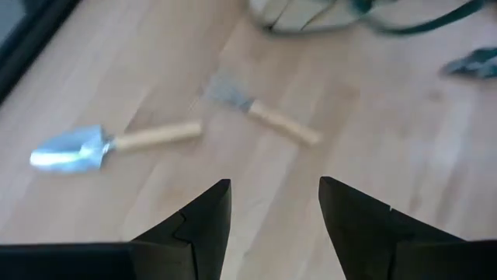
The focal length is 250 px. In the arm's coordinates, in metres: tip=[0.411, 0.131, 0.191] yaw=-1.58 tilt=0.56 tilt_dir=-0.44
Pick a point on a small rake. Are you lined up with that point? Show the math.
Small rake: pixel (260, 117)
Where the gripper would land: (219, 184)
Error right in the picture ≈ 0.049 m
Error up in the picture ≈ 0.081 m
Picture right, in the arm's axes = (cos(yaw), sin(yaw)) = (cos(-1.58), sin(-1.58)) = (-0.009, -1.000)
Picture up, in the arm's axes = (-sin(yaw), cos(yaw)) = (1.000, -0.009)
Move = error right · picture right + error up · picture up = 0.049 · (-0.009, -1.000) + 0.081 · (1.000, -0.009) = (0.081, -0.050) m
New position = tip + move = (0.411, 0.131) + (0.081, -0.050) = (0.492, 0.081) m
Length of the move = √(0.081² + (-0.050)²) = 0.095 m
Lined up (within 0.02 m)? 0.095 ≥ 0.02, so no
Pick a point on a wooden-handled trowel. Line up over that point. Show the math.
Wooden-handled trowel: pixel (116, 143)
Where the gripper would land: (219, 184)
Error right in the picture ≈ -0.111 m
Error up in the picture ≈ 0.043 m
Picture right, in the arm's axes = (cos(yaw), sin(yaw)) = (cos(-1.58), sin(-1.58)) = (-0.009, -1.000)
Picture up, in the arm's axes = (-sin(yaw), cos(yaw)) = (1.000, -0.009)
Move = error right · picture right + error up · picture up = -0.111 · (-0.009, -1.000) + 0.043 · (1.000, -0.009) = (0.044, 0.111) m
New position = tip + move = (0.411, 0.131) + (0.044, 0.111) = (0.455, 0.242) m
Length of the move = √(0.044² + 0.111²) = 0.119 m
Lined up to begin with (within 0.02 m)? 0.119 ≥ 0.02, so no
